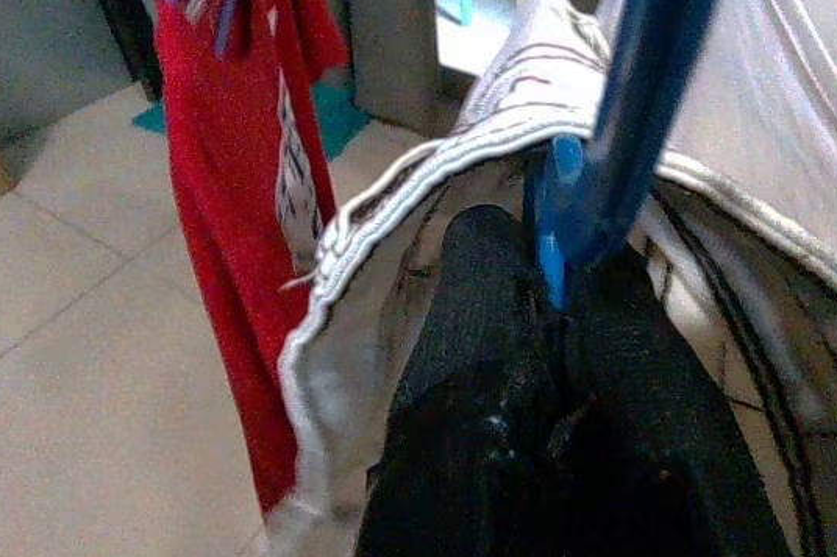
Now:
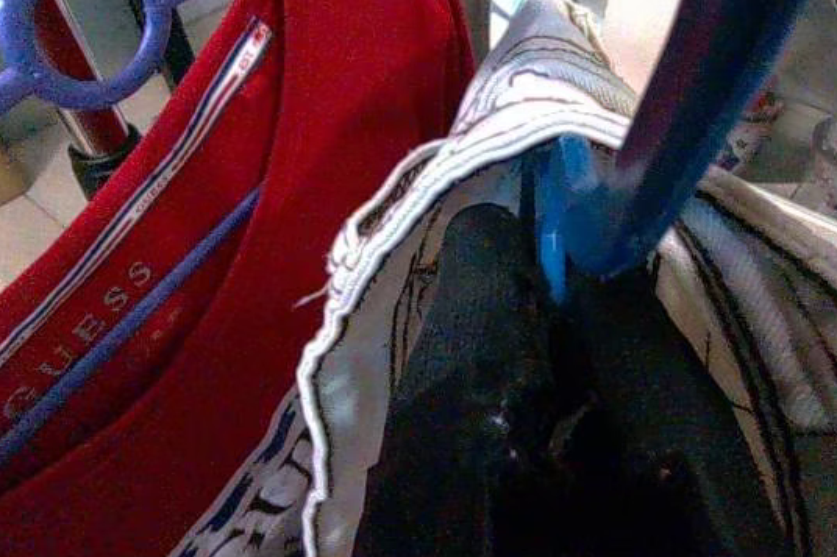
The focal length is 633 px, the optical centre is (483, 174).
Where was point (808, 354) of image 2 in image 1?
on the gripper
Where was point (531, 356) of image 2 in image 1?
on the gripper
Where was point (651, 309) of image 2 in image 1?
on the gripper
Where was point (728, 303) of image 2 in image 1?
on the gripper
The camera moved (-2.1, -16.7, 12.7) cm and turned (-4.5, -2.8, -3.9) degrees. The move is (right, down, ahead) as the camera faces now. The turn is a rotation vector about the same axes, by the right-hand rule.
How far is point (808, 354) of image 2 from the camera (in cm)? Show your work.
In image 1: it moves with the camera, so can't triangulate
Depth by eye ≈ 8.1 cm
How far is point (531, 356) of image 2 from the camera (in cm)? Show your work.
In image 1: it moves with the camera, so can't triangulate
Depth by eye ≈ 6.2 cm
